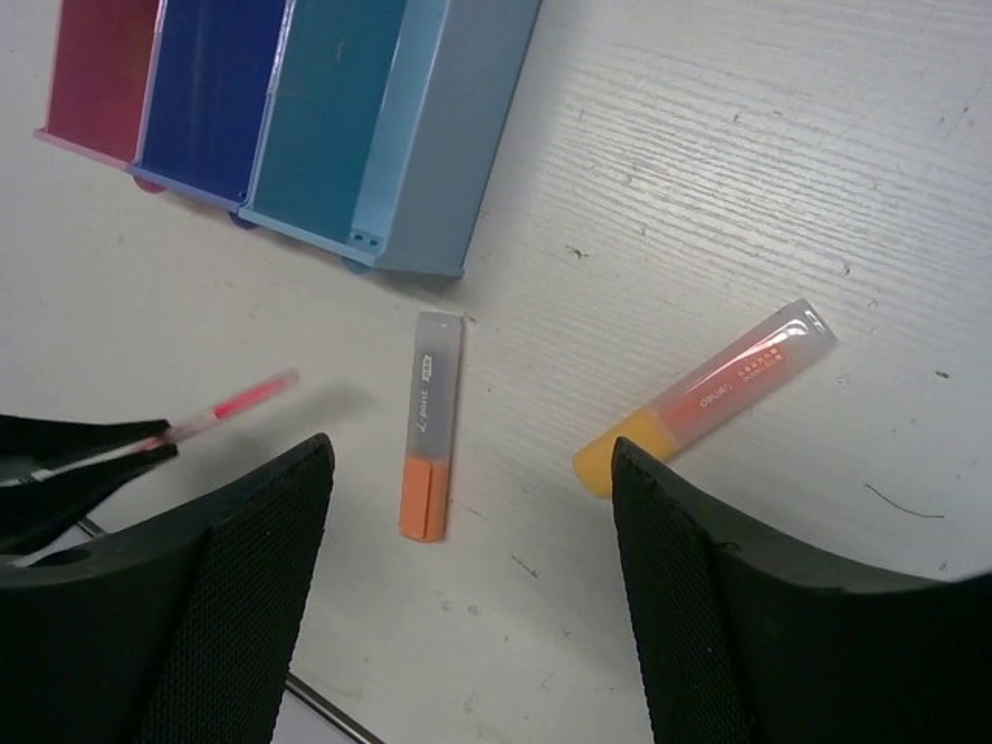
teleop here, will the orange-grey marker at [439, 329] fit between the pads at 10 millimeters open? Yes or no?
no

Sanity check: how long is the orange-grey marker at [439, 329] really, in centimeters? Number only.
11.5

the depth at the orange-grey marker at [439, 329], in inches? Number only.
11.7

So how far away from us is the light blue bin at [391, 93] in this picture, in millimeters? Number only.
304

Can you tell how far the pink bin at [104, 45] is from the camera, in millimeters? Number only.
323

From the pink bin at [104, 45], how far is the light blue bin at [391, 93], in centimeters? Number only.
16.3

